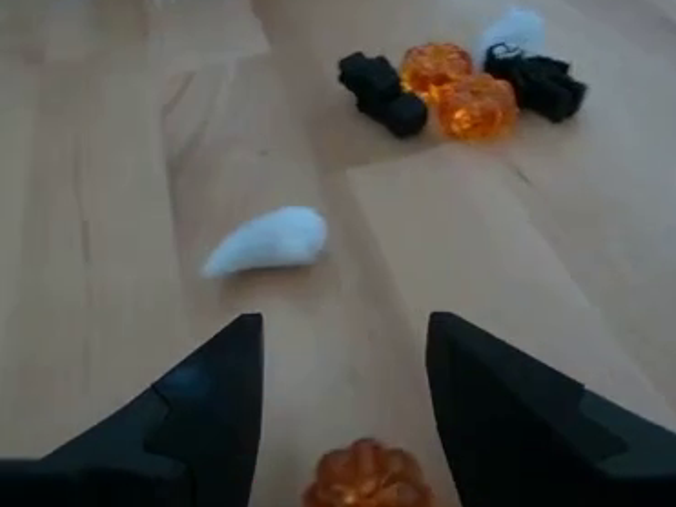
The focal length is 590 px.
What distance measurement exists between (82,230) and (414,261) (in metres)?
0.096

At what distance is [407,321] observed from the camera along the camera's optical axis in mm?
141

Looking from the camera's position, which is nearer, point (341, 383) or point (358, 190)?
point (341, 383)

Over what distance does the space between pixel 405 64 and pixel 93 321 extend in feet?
0.420

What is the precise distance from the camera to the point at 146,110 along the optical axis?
212 millimetres

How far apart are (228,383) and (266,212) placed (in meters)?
0.098

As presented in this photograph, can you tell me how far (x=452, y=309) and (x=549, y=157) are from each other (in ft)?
0.205

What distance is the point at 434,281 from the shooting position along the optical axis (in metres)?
0.148

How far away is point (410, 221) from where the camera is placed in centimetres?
16.3

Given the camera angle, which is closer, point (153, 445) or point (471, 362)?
point (153, 445)

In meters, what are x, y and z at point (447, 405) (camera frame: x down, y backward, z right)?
(0.024, -0.097, 0.017)

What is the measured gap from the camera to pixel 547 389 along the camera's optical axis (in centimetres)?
7.6

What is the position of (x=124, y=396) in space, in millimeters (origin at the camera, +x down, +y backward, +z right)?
(32, -132, -48)

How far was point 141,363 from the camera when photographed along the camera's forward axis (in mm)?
138

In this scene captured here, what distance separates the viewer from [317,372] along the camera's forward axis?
0.133 m

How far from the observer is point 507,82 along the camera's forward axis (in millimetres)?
187

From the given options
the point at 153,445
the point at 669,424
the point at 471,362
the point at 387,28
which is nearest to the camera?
the point at 153,445

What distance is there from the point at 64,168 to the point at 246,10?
11.7cm

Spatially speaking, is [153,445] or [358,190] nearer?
[153,445]

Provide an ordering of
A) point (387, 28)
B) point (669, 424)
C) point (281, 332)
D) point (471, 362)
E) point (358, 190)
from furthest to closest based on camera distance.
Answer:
1. point (387, 28)
2. point (358, 190)
3. point (281, 332)
4. point (669, 424)
5. point (471, 362)

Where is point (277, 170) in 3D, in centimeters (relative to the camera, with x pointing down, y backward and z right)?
(-2.5, -18.2, -1.9)

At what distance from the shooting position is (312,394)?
5.12 inches
